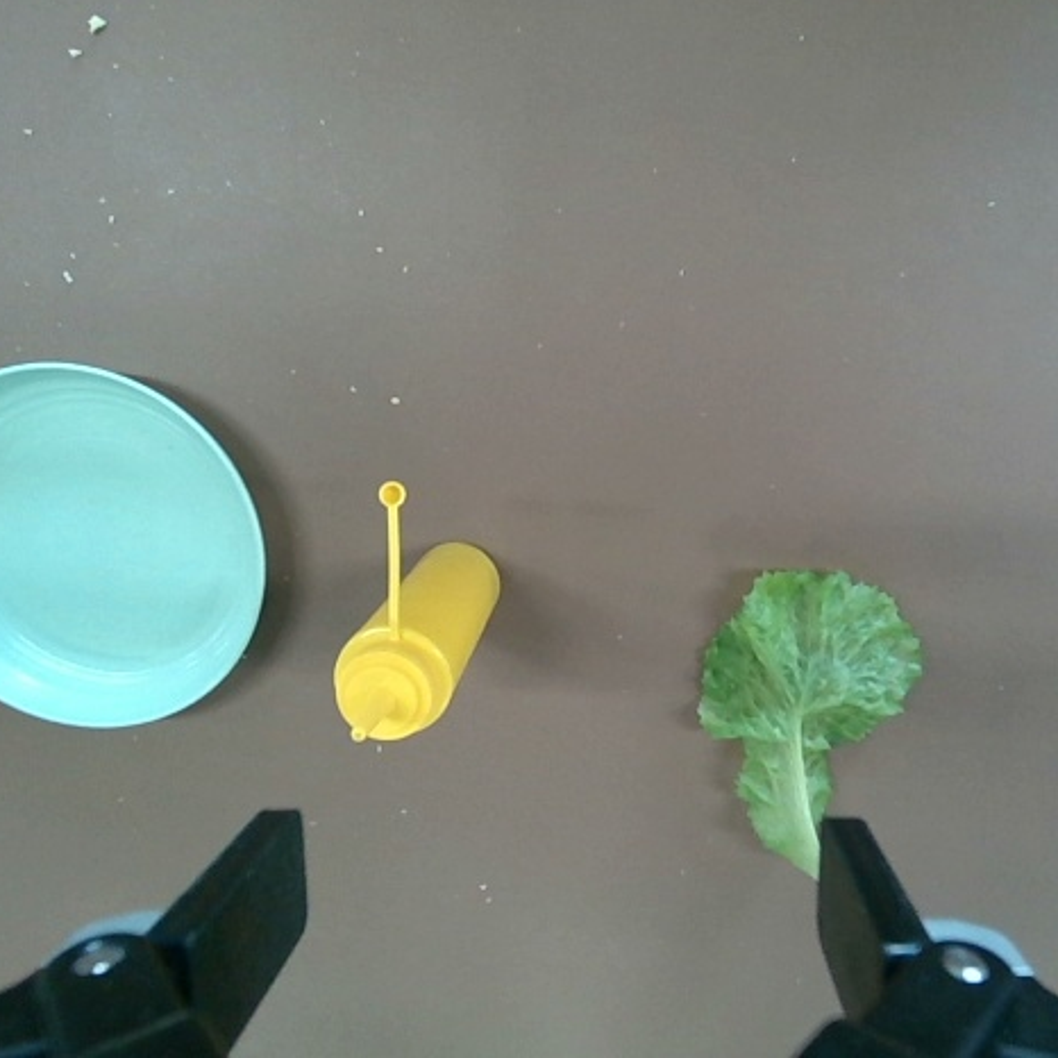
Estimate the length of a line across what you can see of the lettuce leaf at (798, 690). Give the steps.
Real span ≈ 13.5 cm
Edge pixels: (744, 797), (853, 583)
Span in pixels = √((853 - 744)² + (797 - 583)²) = 240 px
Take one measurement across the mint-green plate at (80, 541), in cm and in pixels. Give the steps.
Real span ≈ 19.8 cm
Edge pixels: (80, 366), (80, 725)
Span in pixels = 725 - 366 = 359 px
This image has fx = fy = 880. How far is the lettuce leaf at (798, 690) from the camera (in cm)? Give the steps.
Distance from the camera = focal length · real span / span in pixels = 880 · 13.5 / 240 = 49.5 cm
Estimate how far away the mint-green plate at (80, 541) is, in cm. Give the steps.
Distance from the camera = focal length · real span / span in pixels = 880 · 19.8 / 359 = 48.5 cm
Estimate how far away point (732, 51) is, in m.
0.428
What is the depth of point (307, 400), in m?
0.466
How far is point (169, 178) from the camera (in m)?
0.442
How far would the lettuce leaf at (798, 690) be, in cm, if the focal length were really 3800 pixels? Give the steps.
Distance from the camera = focal length · real span / span in pixels = 3800 · 13.5 / 240 = 213.8 cm
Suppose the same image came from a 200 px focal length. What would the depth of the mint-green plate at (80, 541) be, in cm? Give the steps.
Distance from the camera = focal length · real span / span in pixels = 200 · 19.8 / 359 = 11.0 cm
